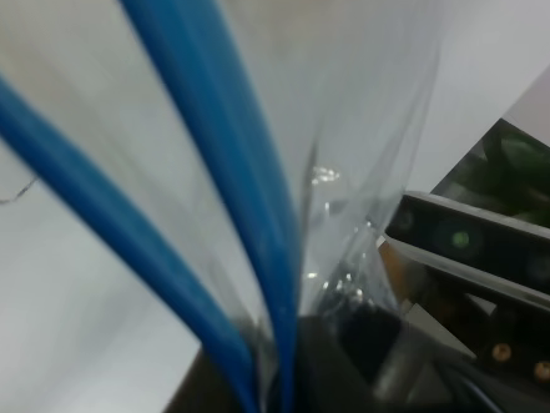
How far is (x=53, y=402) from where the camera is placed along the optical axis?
1.279 feet

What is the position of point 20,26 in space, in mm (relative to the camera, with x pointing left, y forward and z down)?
(75, 220, -53)

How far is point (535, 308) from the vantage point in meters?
0.228

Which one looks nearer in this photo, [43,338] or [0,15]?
[0,15]

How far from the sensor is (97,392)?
42.4 cm

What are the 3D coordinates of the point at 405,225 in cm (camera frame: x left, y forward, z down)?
(-4.3, 25.3, 0.6)

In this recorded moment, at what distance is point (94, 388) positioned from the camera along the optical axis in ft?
1.369

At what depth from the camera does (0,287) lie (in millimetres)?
295

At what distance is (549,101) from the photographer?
31.46 inches

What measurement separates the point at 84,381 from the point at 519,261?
10.07 inches

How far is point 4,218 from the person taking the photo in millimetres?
270

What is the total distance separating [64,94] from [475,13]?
31.0 cm

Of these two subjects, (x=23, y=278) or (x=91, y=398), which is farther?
(x=91, y=398)

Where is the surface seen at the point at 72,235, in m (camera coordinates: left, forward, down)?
(0.083, 0.309, 0.012)

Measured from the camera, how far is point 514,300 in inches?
9.14

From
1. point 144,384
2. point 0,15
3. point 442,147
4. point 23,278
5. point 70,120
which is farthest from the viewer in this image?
point 442,147

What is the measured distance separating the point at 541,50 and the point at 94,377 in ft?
1.427

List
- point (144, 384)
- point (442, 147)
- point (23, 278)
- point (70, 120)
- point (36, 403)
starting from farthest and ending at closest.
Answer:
point (442, 147) > point (144, 384) > point (36, 403) > point (23, 278) > point (70, 120)

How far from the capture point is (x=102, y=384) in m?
0.422

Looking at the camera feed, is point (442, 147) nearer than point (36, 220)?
No

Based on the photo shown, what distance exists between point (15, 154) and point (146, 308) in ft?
0.561

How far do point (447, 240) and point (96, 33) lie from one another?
0.130m

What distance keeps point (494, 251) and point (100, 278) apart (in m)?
0.186
